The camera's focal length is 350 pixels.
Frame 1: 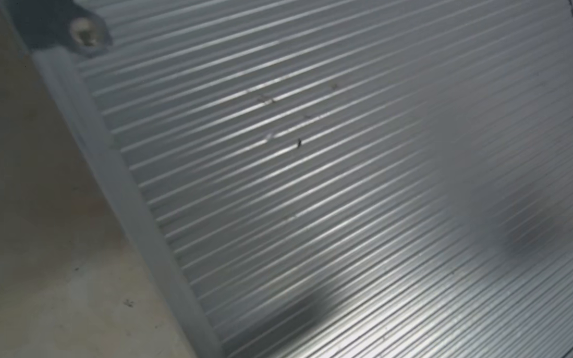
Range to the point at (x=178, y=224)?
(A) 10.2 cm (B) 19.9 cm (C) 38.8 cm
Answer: A
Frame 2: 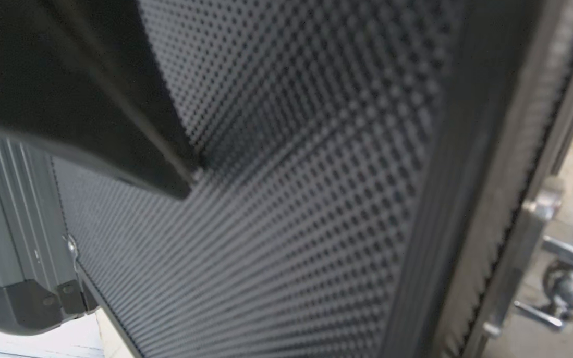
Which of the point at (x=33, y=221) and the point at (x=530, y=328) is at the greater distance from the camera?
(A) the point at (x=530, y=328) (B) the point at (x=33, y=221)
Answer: B
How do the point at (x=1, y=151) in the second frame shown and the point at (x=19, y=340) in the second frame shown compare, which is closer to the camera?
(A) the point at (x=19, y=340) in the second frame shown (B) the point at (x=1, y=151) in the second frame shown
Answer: B
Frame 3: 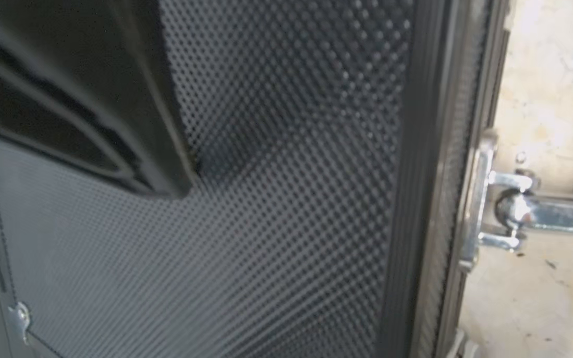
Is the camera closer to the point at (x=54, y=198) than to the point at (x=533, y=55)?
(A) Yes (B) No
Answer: B
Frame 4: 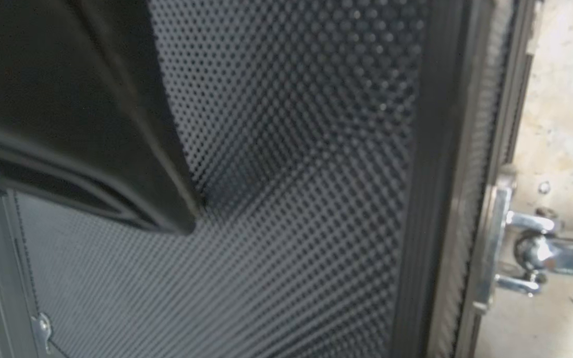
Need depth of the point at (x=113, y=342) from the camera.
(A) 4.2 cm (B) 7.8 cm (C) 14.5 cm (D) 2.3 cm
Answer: C
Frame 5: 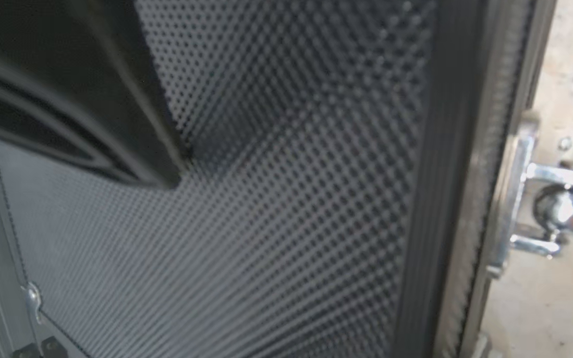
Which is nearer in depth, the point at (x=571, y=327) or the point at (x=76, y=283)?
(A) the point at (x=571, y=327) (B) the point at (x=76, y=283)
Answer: A
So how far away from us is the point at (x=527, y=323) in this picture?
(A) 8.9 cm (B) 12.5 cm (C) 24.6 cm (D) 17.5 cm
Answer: A
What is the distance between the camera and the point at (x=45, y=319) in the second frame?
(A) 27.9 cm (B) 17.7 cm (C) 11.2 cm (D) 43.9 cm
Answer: A
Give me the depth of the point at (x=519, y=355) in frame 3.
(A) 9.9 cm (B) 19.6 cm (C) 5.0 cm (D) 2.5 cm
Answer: A
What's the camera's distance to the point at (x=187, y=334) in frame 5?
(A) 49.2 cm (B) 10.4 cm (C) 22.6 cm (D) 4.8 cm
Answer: B
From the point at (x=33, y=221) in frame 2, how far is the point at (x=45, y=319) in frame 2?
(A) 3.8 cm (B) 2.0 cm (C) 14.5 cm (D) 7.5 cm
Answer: D
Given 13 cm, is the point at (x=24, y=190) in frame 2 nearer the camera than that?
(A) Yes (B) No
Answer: B
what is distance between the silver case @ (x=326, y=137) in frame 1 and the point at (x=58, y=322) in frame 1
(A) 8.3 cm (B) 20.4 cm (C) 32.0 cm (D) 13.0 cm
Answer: D
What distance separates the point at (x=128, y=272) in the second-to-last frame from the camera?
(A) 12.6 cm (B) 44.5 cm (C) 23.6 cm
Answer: A
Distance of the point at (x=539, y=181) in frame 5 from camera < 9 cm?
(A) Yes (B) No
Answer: A
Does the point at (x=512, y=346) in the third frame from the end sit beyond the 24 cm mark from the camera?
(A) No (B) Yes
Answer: A
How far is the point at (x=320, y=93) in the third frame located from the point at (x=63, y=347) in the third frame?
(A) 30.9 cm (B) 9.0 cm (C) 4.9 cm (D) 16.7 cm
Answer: D
